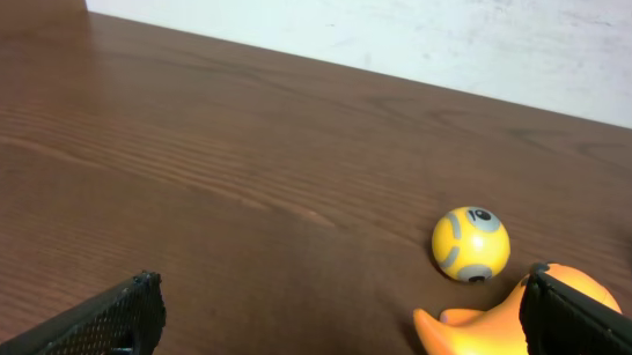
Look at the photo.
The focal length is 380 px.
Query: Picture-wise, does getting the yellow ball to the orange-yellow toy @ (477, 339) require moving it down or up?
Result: down
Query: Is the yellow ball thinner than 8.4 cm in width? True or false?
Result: true
